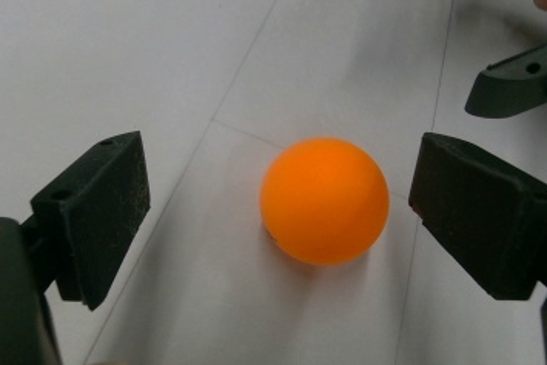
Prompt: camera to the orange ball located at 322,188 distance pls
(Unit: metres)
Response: 0.090 m

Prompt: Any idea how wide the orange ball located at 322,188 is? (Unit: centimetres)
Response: 3.6 cm

